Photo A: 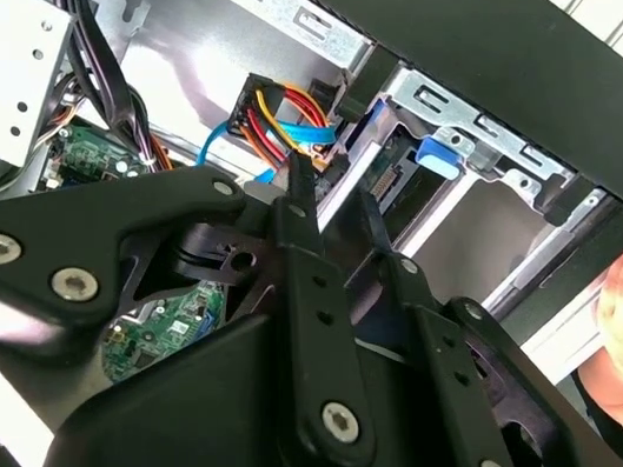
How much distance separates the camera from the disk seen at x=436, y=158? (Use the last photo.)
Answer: 17.6 cm
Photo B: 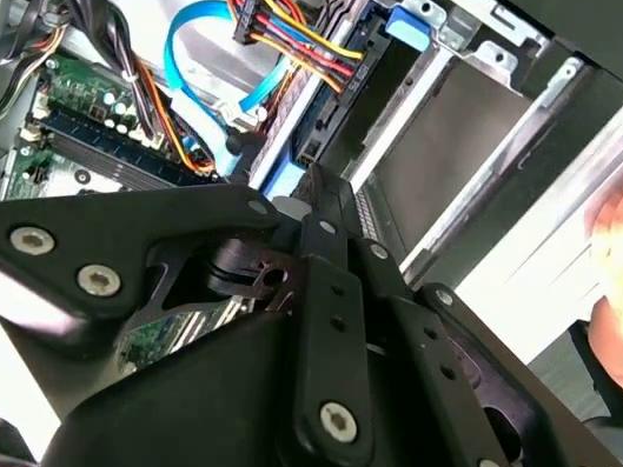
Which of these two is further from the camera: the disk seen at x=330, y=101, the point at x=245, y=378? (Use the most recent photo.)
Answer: the disk seen at x=330, y=101
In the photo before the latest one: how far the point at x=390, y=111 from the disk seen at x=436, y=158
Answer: 3.5 cm
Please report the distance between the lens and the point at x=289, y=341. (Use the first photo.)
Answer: 7.6 cm
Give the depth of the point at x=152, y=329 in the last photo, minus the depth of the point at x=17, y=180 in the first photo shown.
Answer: 10.4 cm
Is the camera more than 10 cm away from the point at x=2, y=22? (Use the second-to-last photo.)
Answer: yes
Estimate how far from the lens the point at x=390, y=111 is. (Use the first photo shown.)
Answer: 19.8 cm
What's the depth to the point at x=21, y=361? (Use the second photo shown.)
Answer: 6.4 cm
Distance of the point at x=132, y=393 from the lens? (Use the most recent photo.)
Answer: 6.1 cm
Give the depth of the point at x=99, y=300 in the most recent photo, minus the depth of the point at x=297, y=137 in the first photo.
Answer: -15.1 cm
